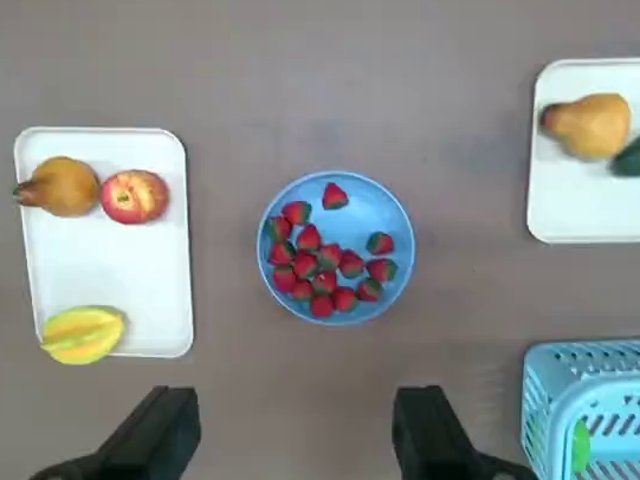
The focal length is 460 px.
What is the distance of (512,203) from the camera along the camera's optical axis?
1.899ft

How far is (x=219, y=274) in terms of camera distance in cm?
61.7

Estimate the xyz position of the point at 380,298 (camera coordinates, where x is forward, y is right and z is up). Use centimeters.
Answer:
(59.2, 7.9, -7.6)

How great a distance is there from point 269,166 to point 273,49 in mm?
141

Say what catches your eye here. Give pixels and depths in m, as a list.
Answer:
- dark red strawberries [323,267]: 0.583 m
- blue bowl [372,207]: 0.585 m
- red apple [134,198]: 0.548 m

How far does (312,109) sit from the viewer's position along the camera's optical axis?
57.2 centimetres

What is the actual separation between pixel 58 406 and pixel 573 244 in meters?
0.755

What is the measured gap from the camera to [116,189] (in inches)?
21.49

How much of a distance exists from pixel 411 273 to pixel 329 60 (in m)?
0.287

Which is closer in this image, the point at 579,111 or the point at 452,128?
the point at 579,111

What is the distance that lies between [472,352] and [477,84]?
0.350m

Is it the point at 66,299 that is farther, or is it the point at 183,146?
the point at 66,299

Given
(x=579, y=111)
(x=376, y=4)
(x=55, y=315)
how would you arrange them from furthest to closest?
(x=55, y=315)
(x=376, y=4)
(x=579, y=111)

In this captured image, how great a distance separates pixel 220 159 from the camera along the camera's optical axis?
58.9cm

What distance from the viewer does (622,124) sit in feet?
1.637

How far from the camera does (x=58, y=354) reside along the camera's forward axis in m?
0.594

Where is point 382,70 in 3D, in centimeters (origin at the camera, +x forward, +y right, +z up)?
(55.9, 7.6, 20.6)

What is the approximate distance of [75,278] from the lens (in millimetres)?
628
